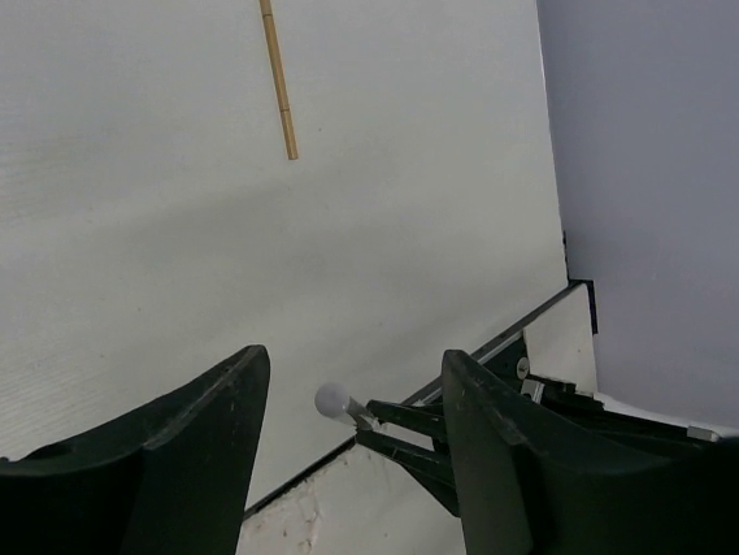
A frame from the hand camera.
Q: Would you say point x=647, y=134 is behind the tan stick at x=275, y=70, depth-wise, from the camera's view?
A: yes
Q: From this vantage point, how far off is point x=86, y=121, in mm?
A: 331
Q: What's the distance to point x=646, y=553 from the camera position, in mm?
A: 44
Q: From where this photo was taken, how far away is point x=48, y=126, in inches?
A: 12.5
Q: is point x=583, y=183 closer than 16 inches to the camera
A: no
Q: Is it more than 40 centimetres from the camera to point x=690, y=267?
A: yes
